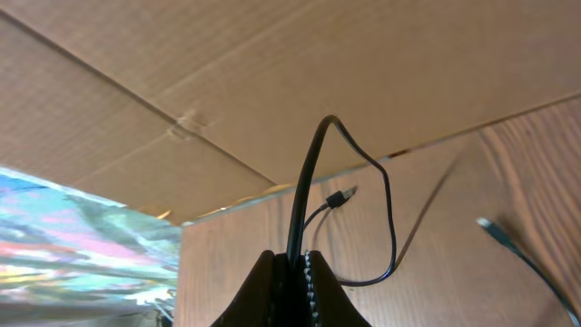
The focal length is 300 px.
**How far from the camera would you say the surface at (270, 229) is in mm?**
Approximately 403 millimeters

**Tell me whether the surface at (423, 187) is closer to the camera than the surface at (240, 89). Return a boolean.**
False

**How far off is the surface at (62, 102) from whoever took this picture in mm?**
Approximately 242 millimeters

**Between the surface at (494, 258) and the surface at (358, 191), which is at greater depth?**
The surface at (358, 191)

**Quick check: how far is the surface at (379, 153) from the surface at (494, 258) in mm?**
Approximately 155 millimeters

**How far from the surface at (423, 187) is the surface at (240, 89) in mm?**
Approximately 220 millimeters

